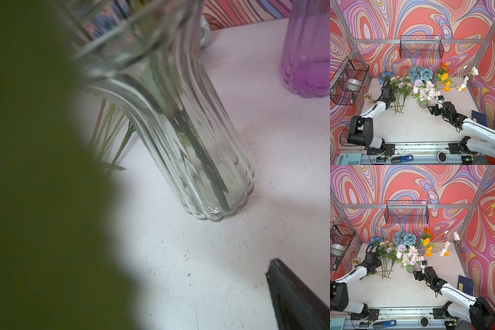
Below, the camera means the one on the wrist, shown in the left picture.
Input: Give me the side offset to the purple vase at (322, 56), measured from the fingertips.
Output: Probably 0.160 m to the right.
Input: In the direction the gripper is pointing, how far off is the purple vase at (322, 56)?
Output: 0.190 m from the fingertips.
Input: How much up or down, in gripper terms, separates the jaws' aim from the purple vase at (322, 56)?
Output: The purple vase at (322, 56) is 0.096 m up.
